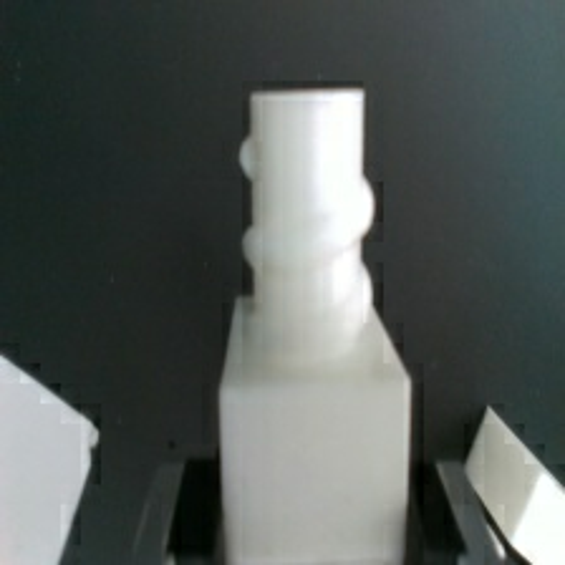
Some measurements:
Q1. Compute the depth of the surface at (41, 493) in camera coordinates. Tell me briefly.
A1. The z-distance from the camera to the surface at (41, 493) is 14.2 cm.

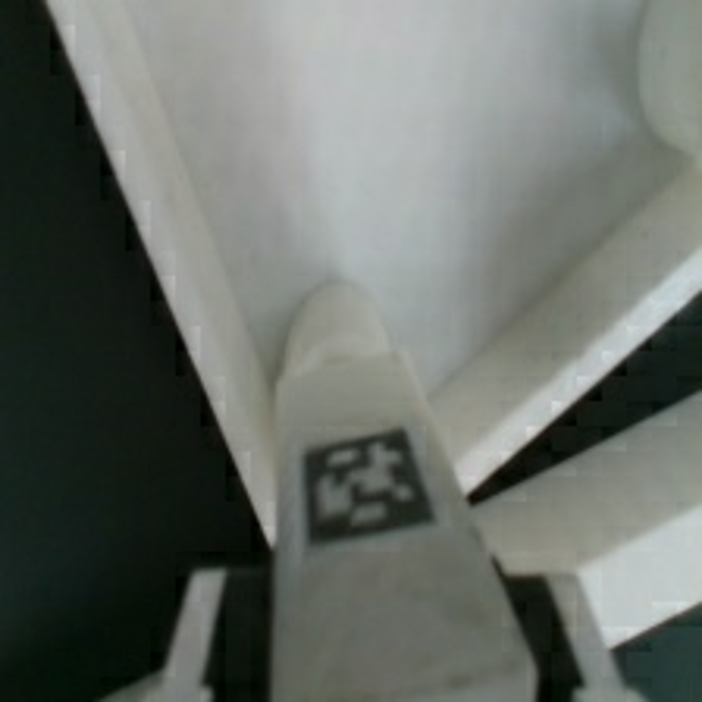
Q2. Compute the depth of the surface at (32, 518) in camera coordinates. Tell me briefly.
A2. The z-distance from the camera to the surface at (32, 518) is 15.6 cm.

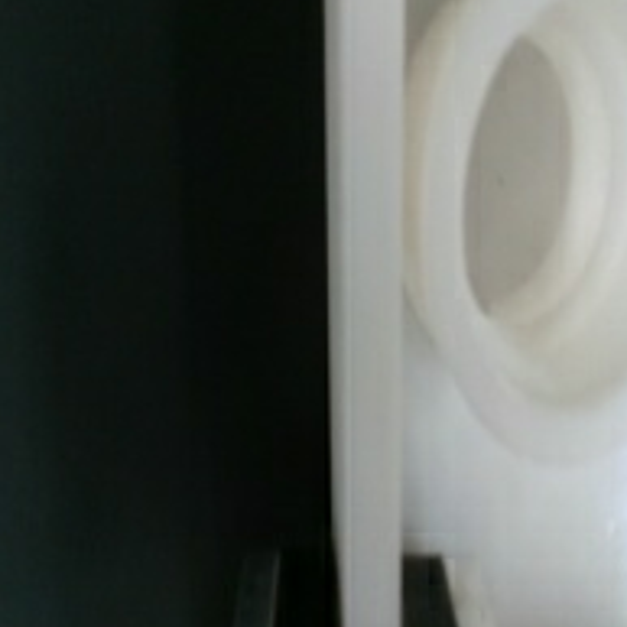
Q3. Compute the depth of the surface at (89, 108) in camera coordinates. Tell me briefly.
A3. The z-distance from the camera to the surface at (89, 108) is 8.8 cm.

